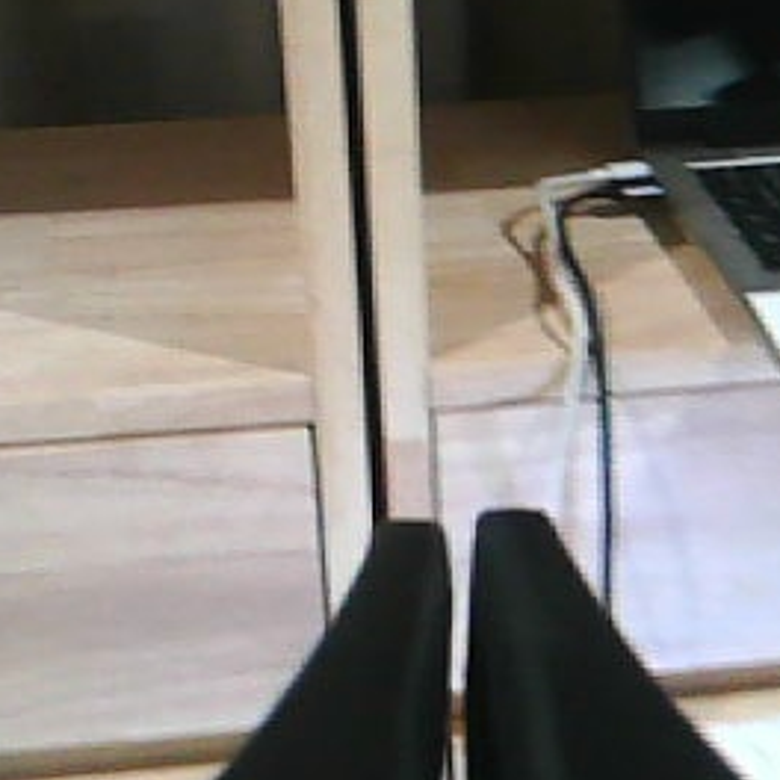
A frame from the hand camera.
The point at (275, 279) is 0.0 centimetres above the table.
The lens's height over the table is 25.2 centimetres.
